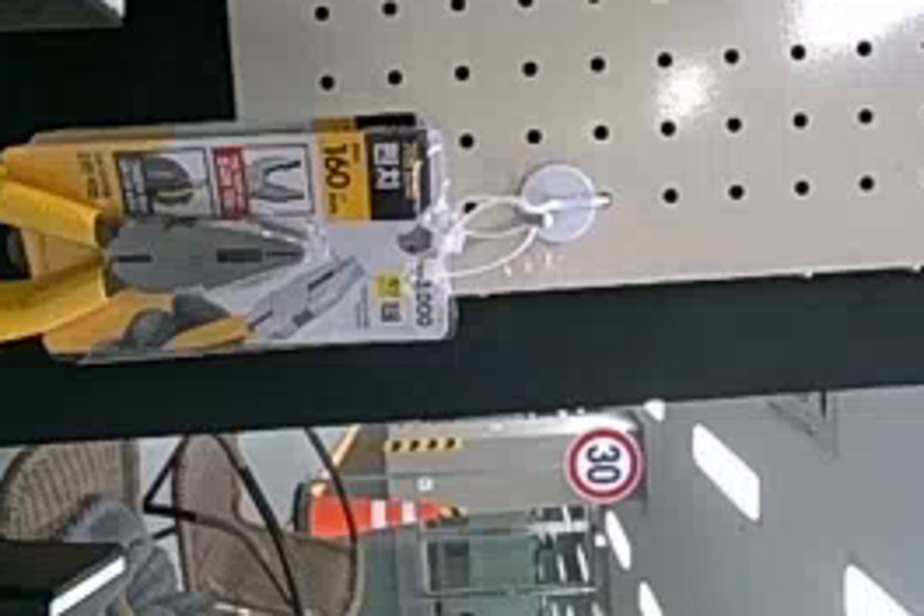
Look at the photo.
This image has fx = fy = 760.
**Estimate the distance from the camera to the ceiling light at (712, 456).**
449.1 centimeters

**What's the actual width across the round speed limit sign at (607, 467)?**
47.0 centimeters

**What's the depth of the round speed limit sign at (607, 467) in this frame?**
478.8 centimeters

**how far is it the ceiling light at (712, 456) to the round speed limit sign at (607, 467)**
65.9 centimeters

